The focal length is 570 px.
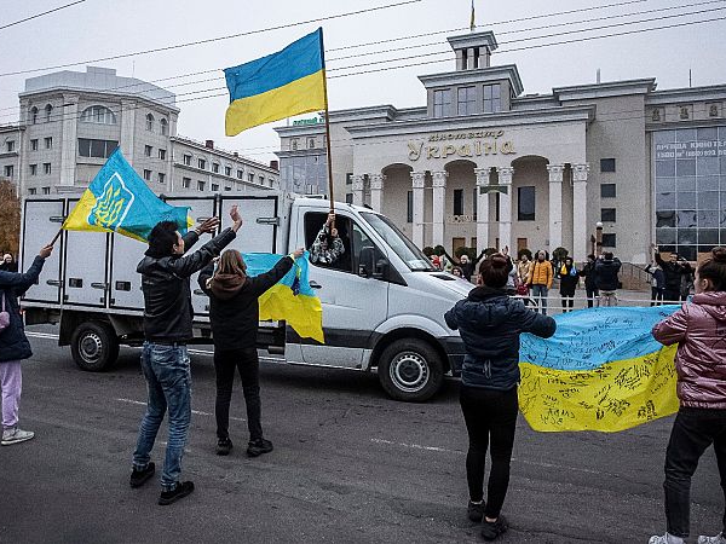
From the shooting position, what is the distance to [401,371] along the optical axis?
313 inches

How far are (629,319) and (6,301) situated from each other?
20.3 feet

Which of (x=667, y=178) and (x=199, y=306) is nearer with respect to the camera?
(x=199, y=306)

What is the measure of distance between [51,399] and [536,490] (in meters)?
6.45

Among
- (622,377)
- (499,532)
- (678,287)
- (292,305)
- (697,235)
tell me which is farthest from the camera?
(697,235)

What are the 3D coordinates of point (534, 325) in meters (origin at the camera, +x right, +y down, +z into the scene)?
(1.23, 0.39, 4.19)

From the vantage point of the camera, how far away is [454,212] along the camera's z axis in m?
53.3

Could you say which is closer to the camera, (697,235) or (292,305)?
(292,305)

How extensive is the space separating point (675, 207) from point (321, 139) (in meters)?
32.4

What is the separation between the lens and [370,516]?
4.35 meters

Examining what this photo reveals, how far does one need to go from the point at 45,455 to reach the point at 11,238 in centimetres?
4444

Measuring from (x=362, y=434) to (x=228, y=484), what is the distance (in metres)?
1.94

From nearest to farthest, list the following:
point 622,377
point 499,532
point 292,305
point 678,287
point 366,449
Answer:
point 499,532, point 622,377, point 366,449, point 292,305, point 678,287

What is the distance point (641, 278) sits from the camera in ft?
145

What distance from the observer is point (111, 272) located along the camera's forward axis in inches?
376

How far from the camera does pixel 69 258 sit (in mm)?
9869

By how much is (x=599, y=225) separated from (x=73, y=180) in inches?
1999

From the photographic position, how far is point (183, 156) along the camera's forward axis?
2814 inches

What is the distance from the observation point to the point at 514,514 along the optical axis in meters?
4.51

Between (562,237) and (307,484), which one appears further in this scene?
(562,237)

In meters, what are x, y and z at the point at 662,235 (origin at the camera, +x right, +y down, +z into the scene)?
(24.15, -2.99, 47.70)

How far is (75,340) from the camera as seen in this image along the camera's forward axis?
9.77 m

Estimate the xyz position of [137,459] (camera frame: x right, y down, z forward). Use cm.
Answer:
(-193, 161, 477)
